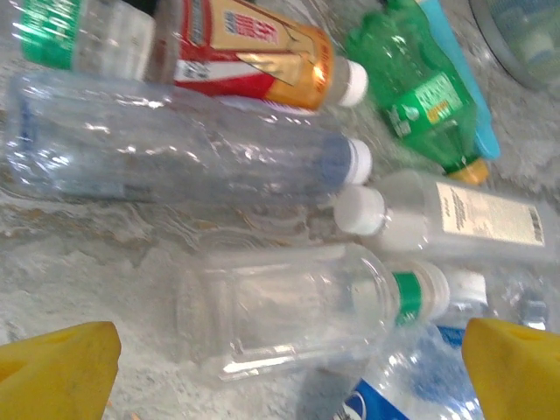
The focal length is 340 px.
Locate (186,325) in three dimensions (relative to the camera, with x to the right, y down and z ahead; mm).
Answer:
(-51, 60, 179)

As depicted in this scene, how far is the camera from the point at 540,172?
0.426 meters

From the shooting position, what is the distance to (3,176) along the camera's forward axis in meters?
0.155

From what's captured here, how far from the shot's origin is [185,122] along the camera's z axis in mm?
147

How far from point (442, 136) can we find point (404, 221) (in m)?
0.094

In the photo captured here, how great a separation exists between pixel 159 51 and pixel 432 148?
0.212 meters

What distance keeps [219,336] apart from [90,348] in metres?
0.060

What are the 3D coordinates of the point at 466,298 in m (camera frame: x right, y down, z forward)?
(0.127, 0.061, 0.237)

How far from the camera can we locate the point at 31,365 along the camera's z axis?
0.067 m

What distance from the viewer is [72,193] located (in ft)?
0.467

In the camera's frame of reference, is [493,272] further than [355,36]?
Yes

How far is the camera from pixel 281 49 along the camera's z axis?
0.180 metres

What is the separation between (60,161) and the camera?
0.417 feet

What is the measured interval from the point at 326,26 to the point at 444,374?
0.276m

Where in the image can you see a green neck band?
(408, 298)

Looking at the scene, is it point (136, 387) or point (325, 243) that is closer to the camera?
point (136, 387)

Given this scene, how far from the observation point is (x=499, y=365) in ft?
0.257

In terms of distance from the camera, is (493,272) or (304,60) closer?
(304,60)
